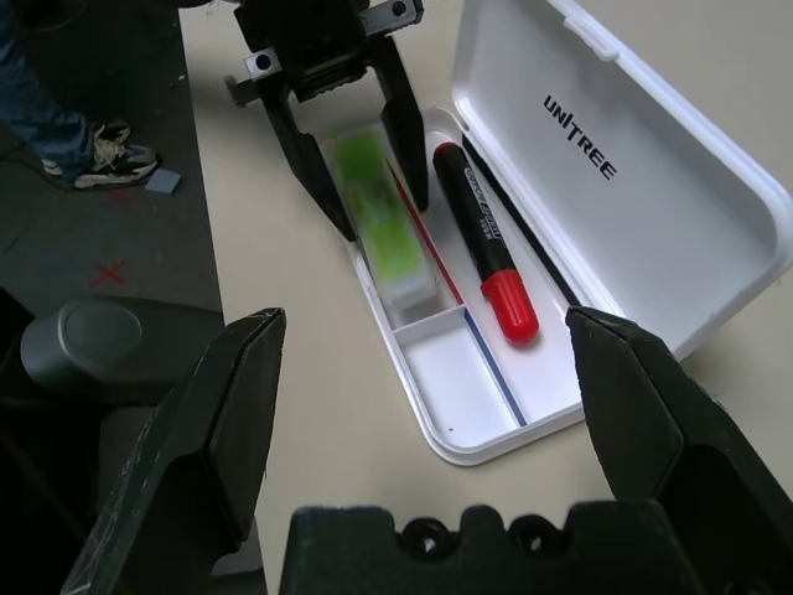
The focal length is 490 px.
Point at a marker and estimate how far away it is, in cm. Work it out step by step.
Pixel: (477, 217)
Endpoints: (470, 251), (502, 237)
Size in pixels = sqrt((502 - 470)**2 + (251 - 237)**2) = 35 px
True size ~ 1.6 cm
Distance = focal length * true size / size in pixels = 490 * 1.6 / 35 = 22.4 cm
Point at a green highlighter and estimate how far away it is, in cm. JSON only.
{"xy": [378, 217], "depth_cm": 23.5}
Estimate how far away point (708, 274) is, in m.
0.157
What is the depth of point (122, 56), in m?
1.778
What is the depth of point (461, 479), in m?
0.193
